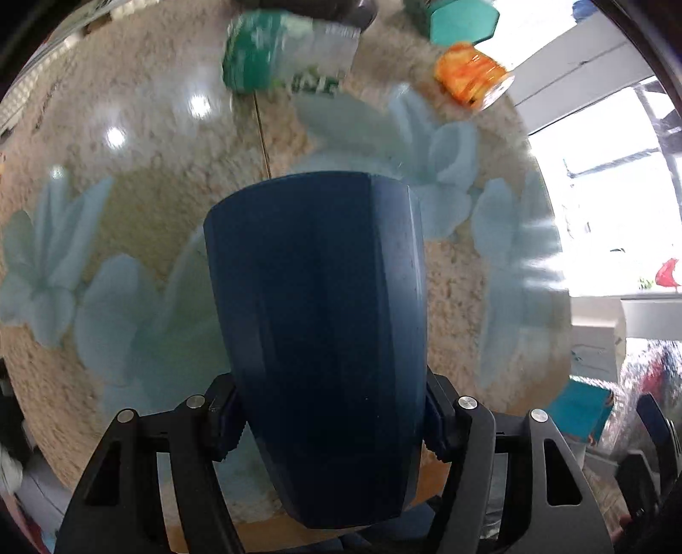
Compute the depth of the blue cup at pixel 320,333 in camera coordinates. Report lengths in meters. 0.059
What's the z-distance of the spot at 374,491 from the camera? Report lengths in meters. 0.065
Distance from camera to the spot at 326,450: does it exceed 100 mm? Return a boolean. False
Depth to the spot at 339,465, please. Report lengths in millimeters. 63
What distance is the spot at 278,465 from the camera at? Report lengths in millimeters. 70
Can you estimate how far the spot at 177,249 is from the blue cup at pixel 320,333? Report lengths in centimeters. 9.5
